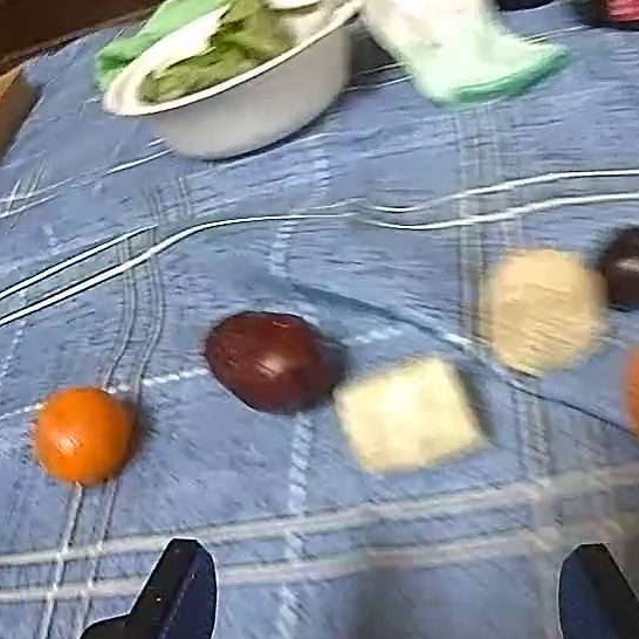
Q1. Suppose the dark date-like fruit at (274, 359) leans over sideways onto the white chunk at (410, 412). Which side of the dark date-like fruit at (274, 359) should be propped, right or left, camera's view?
A1. right

Q2. If a spotlight sweeping sideways lit the white chunk at (410, 412) first and then the dark date-like fruit at (274, 359), which way was it moving, left or right?
A2. left

